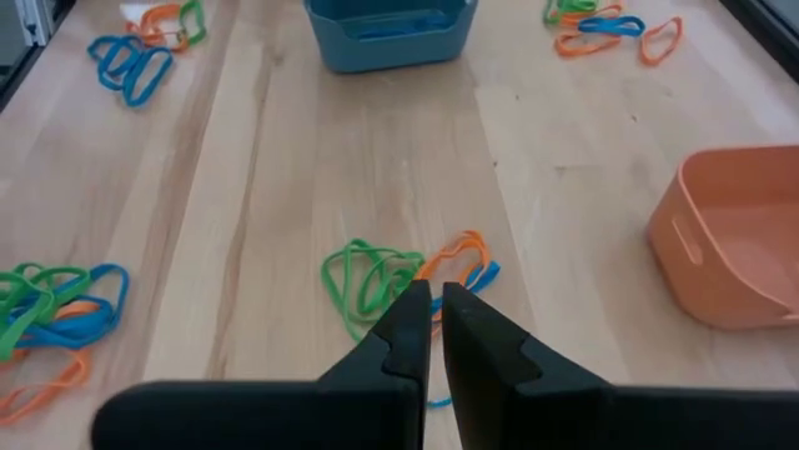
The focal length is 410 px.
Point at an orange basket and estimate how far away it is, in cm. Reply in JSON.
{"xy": [725, 216], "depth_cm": 28.3}
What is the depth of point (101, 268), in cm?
26.4
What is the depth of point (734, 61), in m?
0.389
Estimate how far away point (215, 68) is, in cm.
38.4
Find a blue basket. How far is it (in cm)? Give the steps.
Location: (408, 41)
Opposite edges: (316, 36), (466, 36)
Size in the image = 466 - 316 = 150 px
Real size: about 13.3 cm
Distance from the camera = focal length * real size / size in the image = 410 * 13.3 / 150 = 36.4 cm
